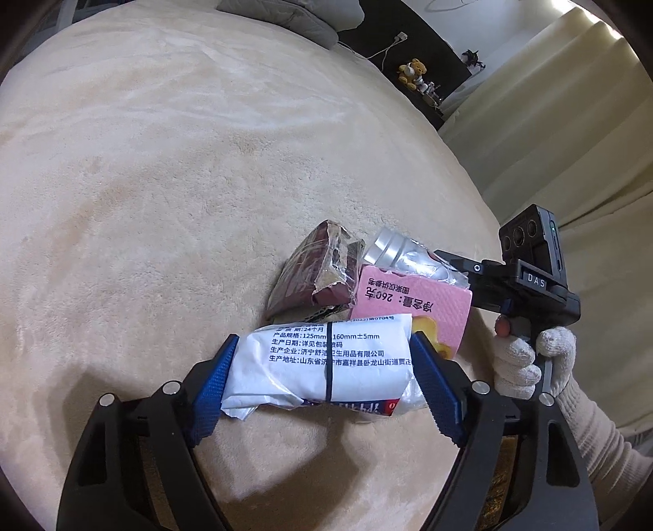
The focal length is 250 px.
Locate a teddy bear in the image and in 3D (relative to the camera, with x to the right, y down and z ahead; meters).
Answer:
[412, 72], at (0.628, -1.486, 1.349)

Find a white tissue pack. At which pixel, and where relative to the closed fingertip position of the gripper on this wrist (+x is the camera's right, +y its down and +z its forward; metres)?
(327, 364), offset (0.000, -0.001, -0.042)

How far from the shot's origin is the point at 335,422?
0.12 metres

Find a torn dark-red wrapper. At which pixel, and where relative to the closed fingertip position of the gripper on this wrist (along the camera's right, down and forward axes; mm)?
(310, 274), offset (-8, -34, -13)

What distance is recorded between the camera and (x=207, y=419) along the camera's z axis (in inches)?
2.63

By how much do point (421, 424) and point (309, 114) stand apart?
1.115ft

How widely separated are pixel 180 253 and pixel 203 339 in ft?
0.15

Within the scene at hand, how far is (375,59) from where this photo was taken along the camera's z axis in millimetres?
1283

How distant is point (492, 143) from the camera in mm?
1295

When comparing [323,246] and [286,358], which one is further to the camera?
[323,246]

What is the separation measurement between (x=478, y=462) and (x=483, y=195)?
1.74 m

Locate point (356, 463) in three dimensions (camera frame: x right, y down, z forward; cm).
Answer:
(1.7, 11.3, 11.8)

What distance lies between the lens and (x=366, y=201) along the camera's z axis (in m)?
0.24

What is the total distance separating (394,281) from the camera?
127mm

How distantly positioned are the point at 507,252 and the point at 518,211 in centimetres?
122.7

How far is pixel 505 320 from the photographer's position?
208 millimetres

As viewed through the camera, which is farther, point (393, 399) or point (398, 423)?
point (398, 423)

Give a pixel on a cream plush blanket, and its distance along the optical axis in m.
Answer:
(163, 184), 0.126 m

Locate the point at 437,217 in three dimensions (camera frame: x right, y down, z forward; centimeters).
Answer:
(16.6, -8.4, 35.0)

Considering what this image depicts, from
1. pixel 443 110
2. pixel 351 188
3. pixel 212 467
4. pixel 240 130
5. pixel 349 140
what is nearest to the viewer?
pixel 212 467

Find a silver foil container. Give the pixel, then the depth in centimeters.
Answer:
(392, 249), 14.5 centimeters

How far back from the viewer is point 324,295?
10.8 centimetres

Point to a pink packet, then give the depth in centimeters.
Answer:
[412,306], 12.2 centimeters
